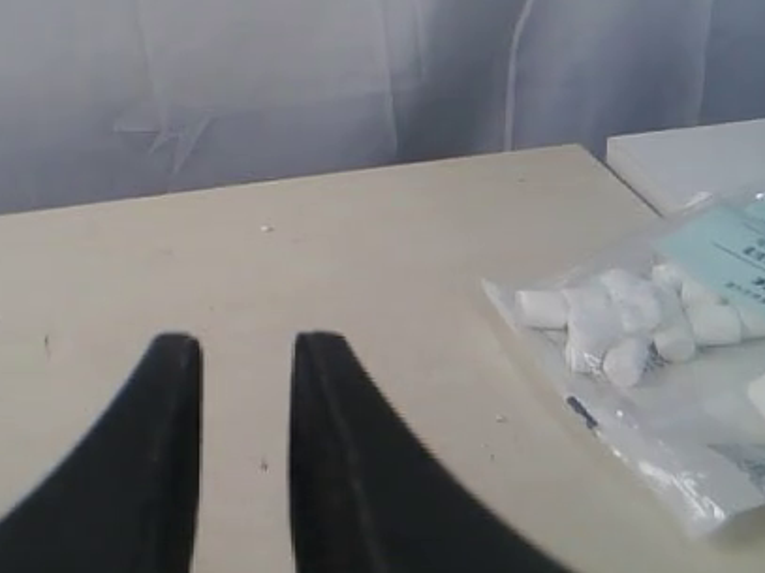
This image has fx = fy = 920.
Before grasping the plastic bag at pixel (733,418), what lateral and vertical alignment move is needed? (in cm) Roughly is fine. 25cm right and 22cm down, roughly.
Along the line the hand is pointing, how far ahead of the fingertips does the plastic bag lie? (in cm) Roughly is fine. 30cm more.
